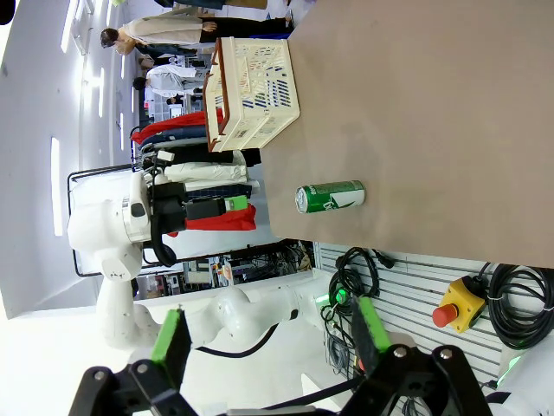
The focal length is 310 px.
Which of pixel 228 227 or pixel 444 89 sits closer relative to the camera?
pixel 444 89

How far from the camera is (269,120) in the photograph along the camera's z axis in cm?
83.7

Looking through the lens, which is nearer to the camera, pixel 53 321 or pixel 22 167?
pixel 53 321

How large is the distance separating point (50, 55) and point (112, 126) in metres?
3.485

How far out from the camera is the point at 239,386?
1.999 m

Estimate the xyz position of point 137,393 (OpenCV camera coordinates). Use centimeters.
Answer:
(-5.0, 6.3, 9.0)

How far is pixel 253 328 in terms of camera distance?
89.6 cm

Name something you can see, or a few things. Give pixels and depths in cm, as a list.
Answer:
- can [330, 197]: 56.9 cm

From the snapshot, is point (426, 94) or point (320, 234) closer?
point (426, 94)

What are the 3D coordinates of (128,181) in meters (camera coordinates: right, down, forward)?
(-1.345, -0.312, 2.586)

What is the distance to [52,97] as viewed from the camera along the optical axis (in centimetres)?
265.6

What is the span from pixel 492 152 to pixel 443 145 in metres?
0.084

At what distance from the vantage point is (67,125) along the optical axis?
10.474 ft

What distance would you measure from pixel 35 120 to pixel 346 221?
3117 millimetres

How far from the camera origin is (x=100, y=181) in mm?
2506

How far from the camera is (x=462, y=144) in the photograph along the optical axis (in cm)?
35.9

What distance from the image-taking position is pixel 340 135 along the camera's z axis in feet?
2.134

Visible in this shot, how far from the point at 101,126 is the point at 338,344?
5667mm
